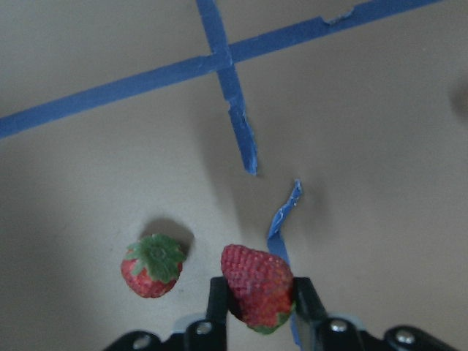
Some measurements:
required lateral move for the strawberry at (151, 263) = left
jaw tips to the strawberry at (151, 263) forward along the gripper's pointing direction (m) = 0.006
